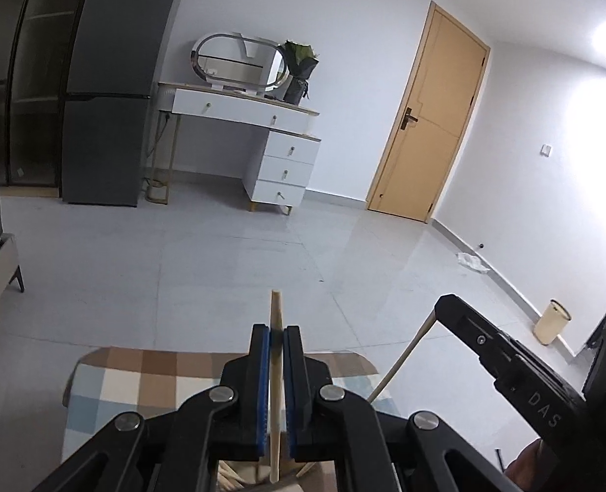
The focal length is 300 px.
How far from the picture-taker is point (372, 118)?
227.4cm

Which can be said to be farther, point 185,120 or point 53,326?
point 185,120

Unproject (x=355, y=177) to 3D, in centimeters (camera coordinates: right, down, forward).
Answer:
(46.2, -59.2, 254.8)

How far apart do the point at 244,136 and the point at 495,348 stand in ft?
7.015

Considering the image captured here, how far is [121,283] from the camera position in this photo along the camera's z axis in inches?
39.39

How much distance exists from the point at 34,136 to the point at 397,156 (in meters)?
2.753

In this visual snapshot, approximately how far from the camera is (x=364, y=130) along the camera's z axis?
91.29 inches

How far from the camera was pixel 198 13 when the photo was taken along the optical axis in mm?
1426

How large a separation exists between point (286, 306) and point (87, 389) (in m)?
0.929

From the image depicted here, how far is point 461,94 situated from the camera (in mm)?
2385

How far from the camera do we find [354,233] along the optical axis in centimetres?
215.2

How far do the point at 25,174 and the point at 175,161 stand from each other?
3.483 feet

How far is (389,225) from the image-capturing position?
2.576 m

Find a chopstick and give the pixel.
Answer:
(276,397)

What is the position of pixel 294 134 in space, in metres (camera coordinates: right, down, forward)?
(-0.042, -0.648, 1.680)

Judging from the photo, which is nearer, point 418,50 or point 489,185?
point 418,50

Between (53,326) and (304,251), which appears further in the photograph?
(304,251)

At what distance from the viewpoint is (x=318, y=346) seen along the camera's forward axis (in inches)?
42.49

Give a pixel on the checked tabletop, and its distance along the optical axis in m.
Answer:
(118,378), 0.378 m
